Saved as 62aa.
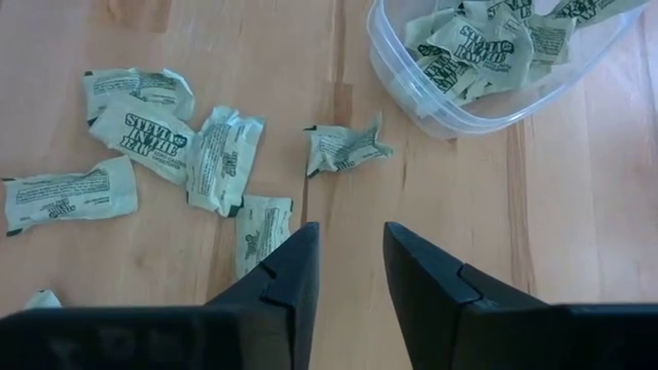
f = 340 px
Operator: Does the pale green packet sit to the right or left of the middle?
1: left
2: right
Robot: 1
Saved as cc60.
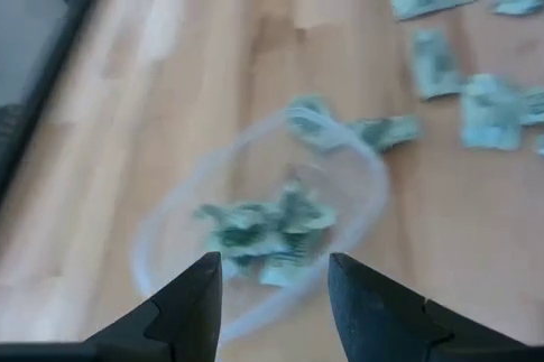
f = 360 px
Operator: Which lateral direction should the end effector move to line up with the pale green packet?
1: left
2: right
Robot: 2
